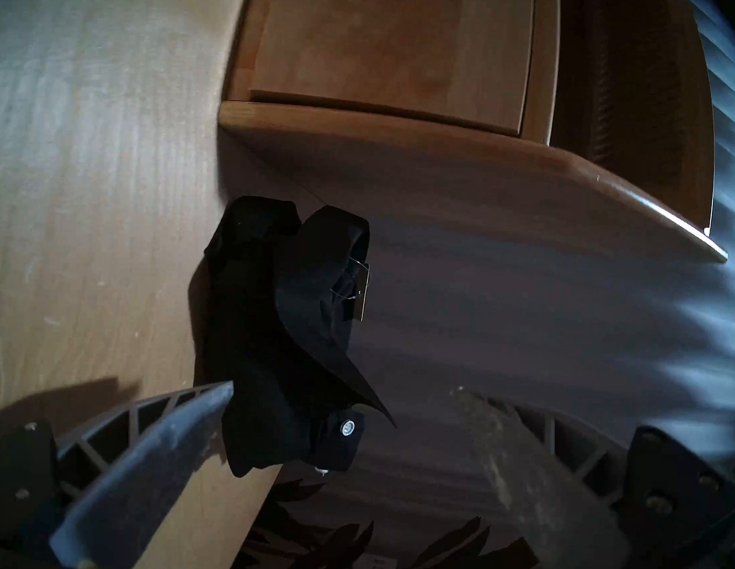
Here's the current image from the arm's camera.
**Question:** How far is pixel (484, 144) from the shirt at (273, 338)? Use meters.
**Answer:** 0.16 m

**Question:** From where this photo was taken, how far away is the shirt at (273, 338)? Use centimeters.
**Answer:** 19 cm

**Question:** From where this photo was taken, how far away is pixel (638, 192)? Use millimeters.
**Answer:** 160 mm

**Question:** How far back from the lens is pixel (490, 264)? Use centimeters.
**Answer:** 100 cm

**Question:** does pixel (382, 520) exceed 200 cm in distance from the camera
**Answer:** Nope

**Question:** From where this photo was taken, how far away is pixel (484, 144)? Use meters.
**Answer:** 0.16 m

